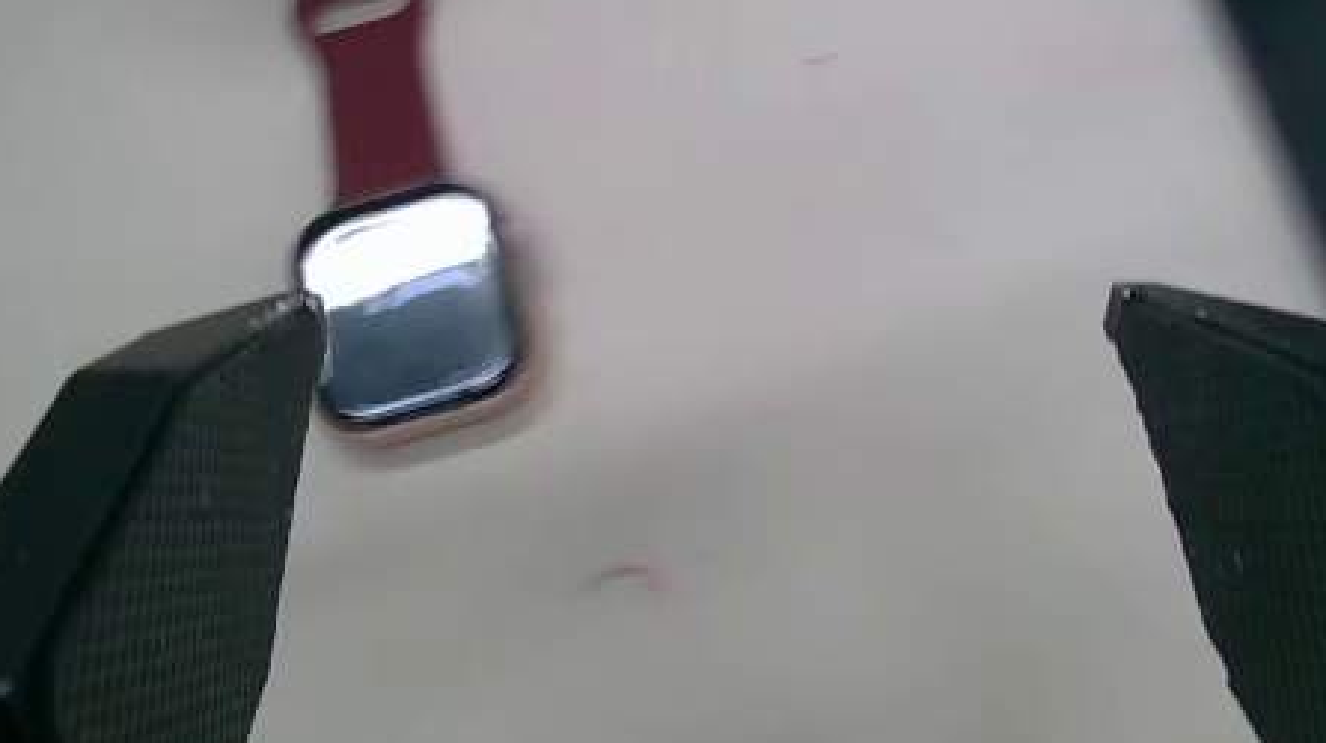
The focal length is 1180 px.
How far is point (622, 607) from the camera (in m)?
0.151
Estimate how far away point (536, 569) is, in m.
0.157
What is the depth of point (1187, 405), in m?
0.090
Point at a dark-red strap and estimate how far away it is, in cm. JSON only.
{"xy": [385, 138], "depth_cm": 20.8}
